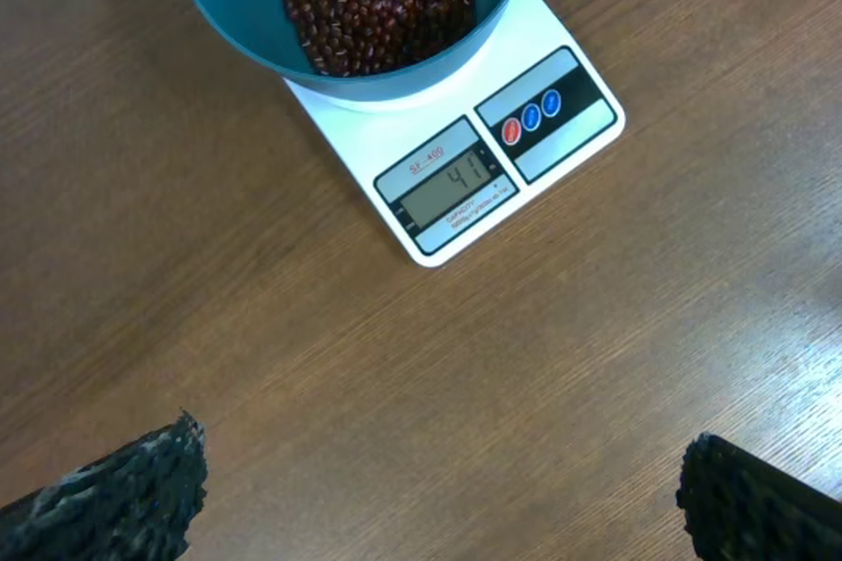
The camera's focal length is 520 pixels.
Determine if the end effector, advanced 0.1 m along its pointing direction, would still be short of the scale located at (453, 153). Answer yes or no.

Yes

